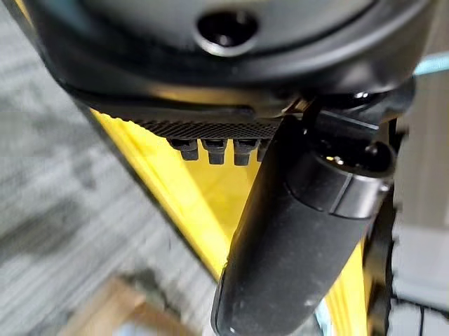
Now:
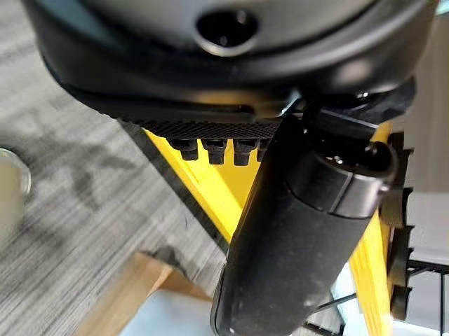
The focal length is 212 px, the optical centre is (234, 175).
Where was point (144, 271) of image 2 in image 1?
[117, 300]
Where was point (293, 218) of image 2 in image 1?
on the gripper
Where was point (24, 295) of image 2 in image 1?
out of view
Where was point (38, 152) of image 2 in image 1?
[16, 171]
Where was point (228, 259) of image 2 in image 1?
on the gripper
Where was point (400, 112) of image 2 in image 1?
on the gripper
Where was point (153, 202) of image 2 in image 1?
[135, 223]
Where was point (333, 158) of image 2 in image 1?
on the gripper
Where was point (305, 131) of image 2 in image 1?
on the gripper
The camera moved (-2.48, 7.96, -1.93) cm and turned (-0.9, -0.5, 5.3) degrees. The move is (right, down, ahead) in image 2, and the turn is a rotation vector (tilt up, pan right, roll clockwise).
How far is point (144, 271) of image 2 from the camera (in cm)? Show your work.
Match in image 1: (117, 300)
Lens distortion: small
Corrected for the turn = (117, 300) rotated by (0.9, 0.5, -5.3) degrees = (132, 305)
Parallax in y = 305 - 271 = 34 px
Pixels from centre = 305 - 175 = 130 px
Depth = (focal length * move down - pixels from centre * move ahead) / parallax = (212 * 7.96 - 130 * (-1.93)) / 34 = (1687.52 - (-250.9)) / 34 = 1938.42 / 34 = 57.0 cm
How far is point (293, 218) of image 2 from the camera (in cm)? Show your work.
Match in image 1: it moves with the camera, so can't triangulate
Depth ~ 7.2 cm
